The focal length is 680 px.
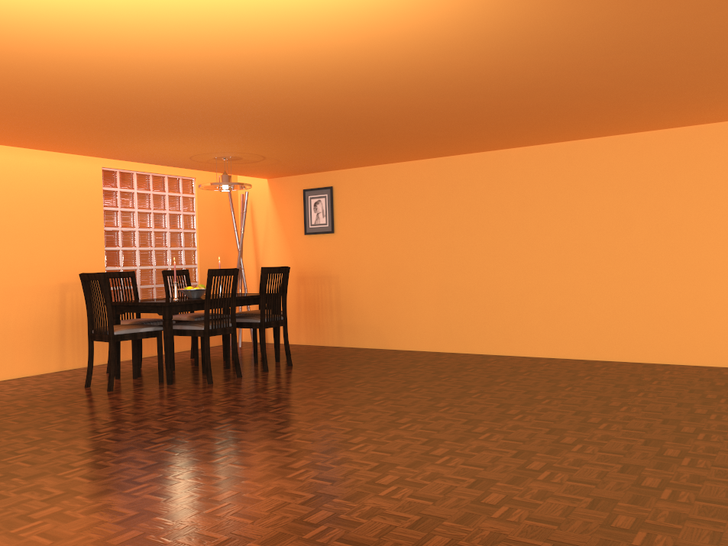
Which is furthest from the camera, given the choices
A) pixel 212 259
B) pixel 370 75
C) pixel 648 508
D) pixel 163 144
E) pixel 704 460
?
pixel 212 259

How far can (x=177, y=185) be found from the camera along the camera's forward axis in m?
6.62

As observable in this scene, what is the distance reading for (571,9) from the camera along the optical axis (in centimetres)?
248

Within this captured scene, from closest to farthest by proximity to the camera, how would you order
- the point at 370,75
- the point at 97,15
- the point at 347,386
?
the point at 97,15 < the point at 370,75 < the point at 347,386

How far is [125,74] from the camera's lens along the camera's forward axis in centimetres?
312

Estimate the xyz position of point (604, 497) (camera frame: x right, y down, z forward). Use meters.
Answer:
(0.80, 0.75, 2.27)

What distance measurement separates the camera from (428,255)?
6.03 m

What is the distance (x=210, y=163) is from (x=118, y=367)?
1.91 m

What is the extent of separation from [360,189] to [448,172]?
3.07 feet

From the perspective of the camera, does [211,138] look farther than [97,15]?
Yes

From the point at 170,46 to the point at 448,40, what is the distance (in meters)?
1.13

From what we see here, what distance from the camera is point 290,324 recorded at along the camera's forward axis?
22.8ft

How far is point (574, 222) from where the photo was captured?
5311 millimetres

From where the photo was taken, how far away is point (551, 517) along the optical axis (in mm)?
2113

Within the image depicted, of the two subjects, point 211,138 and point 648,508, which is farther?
point 211,138

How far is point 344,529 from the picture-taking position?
2.07m

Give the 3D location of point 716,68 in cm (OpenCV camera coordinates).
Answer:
(173, -101, 333)

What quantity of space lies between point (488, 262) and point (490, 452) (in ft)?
9.97

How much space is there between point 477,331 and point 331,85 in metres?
3.00

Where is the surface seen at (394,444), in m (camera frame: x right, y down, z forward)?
(0.14, 0.76, 3.02)

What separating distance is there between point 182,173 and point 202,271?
39.1 inches

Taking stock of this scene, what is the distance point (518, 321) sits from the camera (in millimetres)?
5589

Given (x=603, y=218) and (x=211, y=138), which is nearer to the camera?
(x=211, y=138)
